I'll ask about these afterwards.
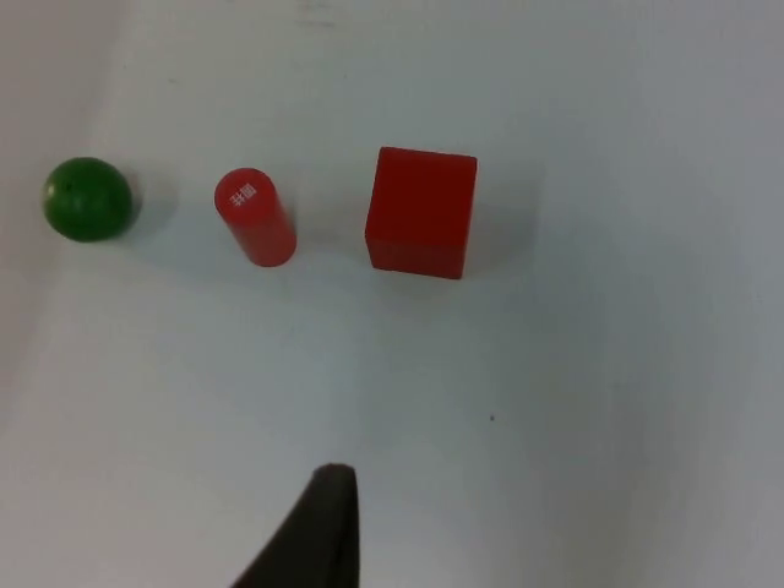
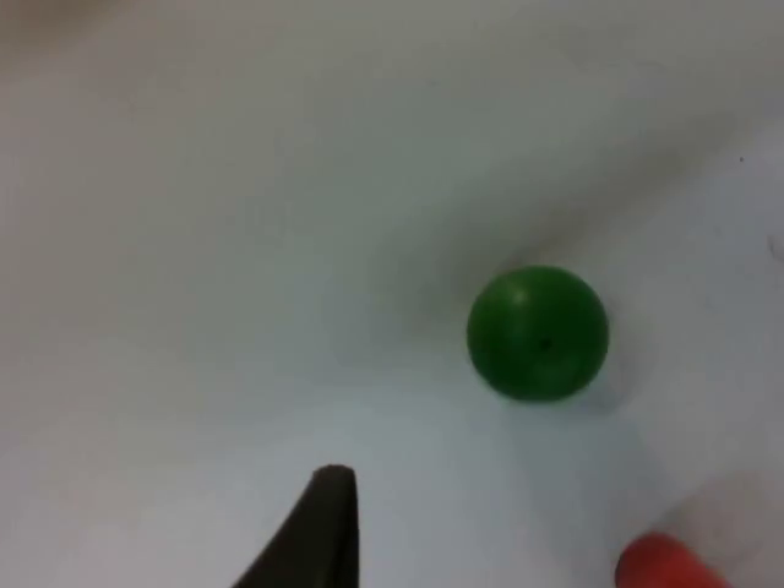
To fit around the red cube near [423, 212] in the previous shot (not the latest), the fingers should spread 5 centimeters.
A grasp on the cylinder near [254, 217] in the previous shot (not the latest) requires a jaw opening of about 3 centimeters.
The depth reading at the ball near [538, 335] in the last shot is 22 centimeters.
